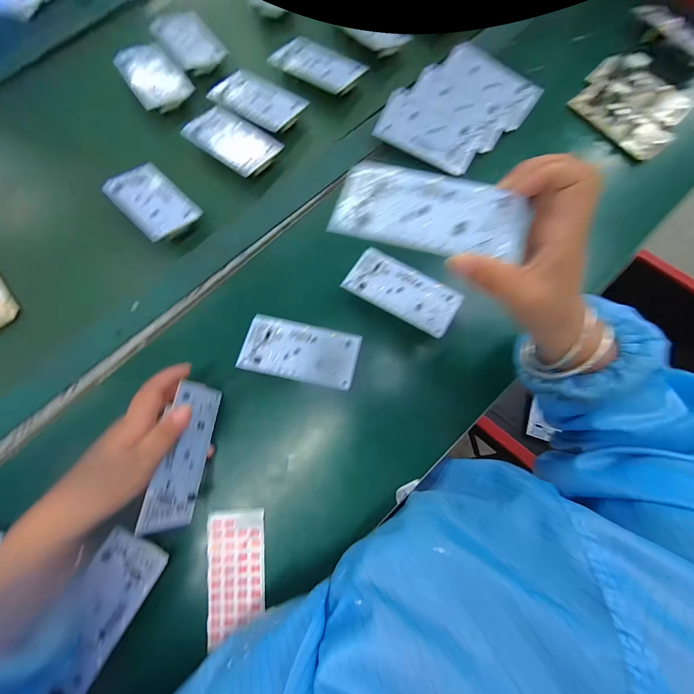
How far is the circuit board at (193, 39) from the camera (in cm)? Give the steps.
Opposite edges: (164, 15), (211, 72)
Actual size ≈ 9.9 cm
Size in the image = √((211 - 164)² + (72 - 15)²) = 74 px
Focal length ≈ 300 px
Distance = focal length · actual size / size in the image = 300 · 9.9 / 74 = 40.1 cm
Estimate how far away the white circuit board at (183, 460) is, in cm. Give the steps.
Opposite edges: (201, 383), (158, 533)
Actual size ≈ 13.9 cm
Size in the image = √((201 - 158)² + (533 - 383)²) = 156 px
Distance = focal length · actual size / size in the image = 300 · 13.9 / 156 = 26.7 cm
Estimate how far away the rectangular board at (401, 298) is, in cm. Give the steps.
Opposite edges: (353, 265), (453, 319)
Actual size ≈ 11.9 cm
Size in the image = √((453 - 353)² + (319 - 265)²) = 114 px
Distance = focal length · actual size / size in the image = 300 · 11.9 / 114 = 31.3 cm
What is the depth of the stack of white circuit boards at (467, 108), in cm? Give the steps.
Opposite edges: (485, 52), (418, 159)
Actual size ≈ 15.4 cm
Size in the image = √((485 - 418)² + (159 - 52)²) = 126 px
Distance = focal length · actual size / size in the image = 300 · 15.4 / 126 = 36.7 cm
